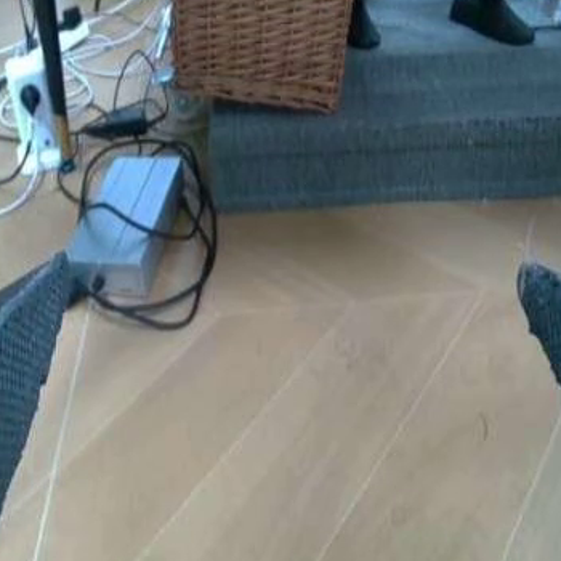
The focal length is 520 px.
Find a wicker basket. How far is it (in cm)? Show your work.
Position in the image: (262, 21)
Endpoints: (175, 19), (345, 40)
Size in the image = sqrt((345 - 175)^2 + (40 - 19)^2) = 171 px
Physical size: about 28.1 cm
Depth = focal length * physical size / size in the image = 520 * 28.1 / 171 = 85.5 cm
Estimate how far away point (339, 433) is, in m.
0.62
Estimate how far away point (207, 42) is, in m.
0.86
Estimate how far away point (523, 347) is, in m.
0.70
